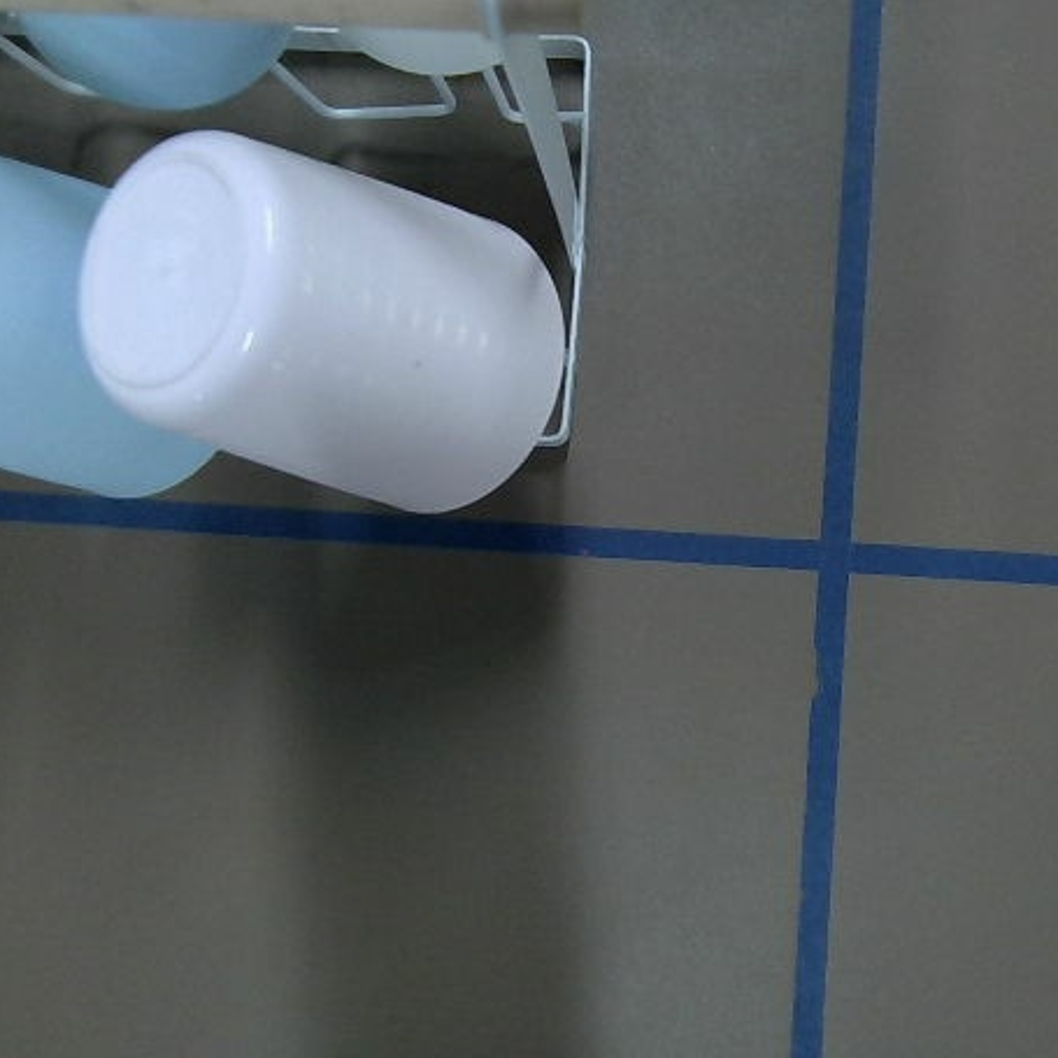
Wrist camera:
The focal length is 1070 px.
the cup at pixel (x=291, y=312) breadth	62 millimetres
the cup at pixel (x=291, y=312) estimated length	101 millimetres
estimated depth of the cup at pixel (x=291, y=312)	196 millimetres
